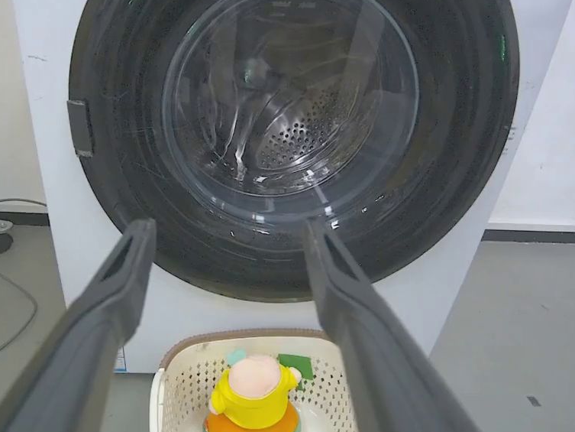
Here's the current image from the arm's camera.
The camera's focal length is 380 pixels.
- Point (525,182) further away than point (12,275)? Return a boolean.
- True
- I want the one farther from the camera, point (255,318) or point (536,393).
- Point (536,393)
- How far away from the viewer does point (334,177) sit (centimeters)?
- Approx. 53.8 centimetres
